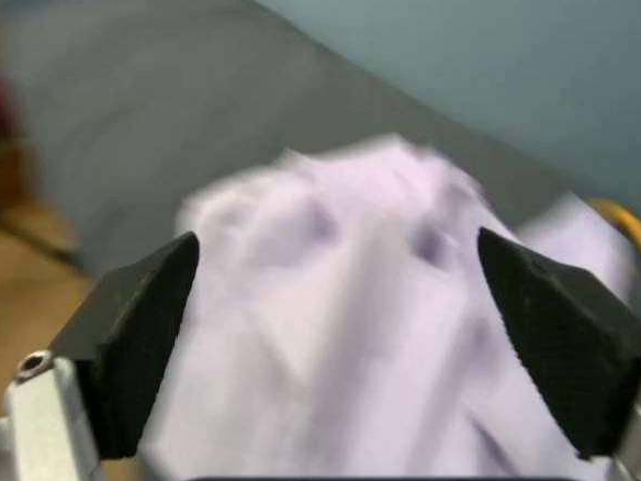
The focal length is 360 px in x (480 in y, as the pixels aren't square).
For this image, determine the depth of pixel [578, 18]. 46.8 centimetres
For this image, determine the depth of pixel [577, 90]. 49.7 centimetres
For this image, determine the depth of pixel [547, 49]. 50.7 centimetres
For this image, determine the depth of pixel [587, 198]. 52.1 centimetres
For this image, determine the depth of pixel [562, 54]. 49.4 centimetres
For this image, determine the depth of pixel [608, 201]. 50.5 centimetres
